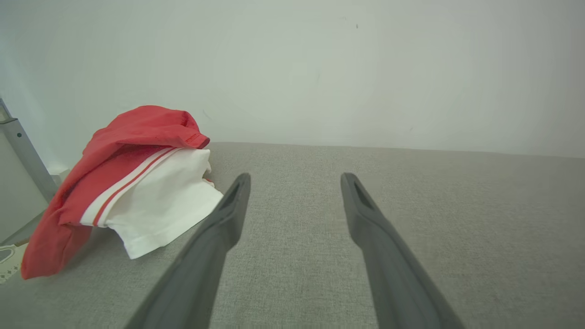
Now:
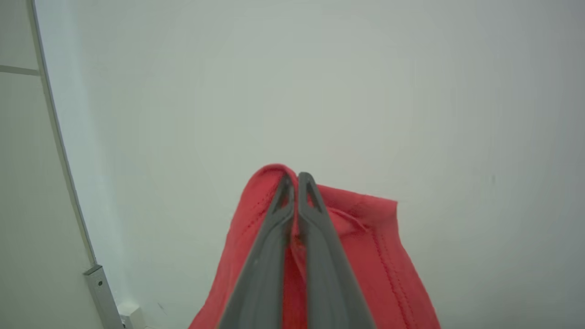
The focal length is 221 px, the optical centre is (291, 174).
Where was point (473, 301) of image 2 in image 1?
[345, 115]
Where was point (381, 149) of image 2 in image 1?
out of view
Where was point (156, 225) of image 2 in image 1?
[76, 66]
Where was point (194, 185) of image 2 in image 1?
[108, 16]
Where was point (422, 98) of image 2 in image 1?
out of view
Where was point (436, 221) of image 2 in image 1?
[320, 47]
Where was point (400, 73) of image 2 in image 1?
out of view
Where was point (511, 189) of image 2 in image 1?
[376, 18]
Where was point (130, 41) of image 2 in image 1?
out of view
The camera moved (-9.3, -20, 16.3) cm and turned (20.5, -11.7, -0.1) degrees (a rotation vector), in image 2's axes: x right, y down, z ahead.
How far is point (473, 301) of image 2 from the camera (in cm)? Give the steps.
In image 1: (345, 115)
Lens distortion: too large to triangulate
Estimated depth ≈ 41.7 cm
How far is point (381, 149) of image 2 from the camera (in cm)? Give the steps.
In image 1: out of view, so can't triangulate
Estimated depth ≈ 43.2 cm
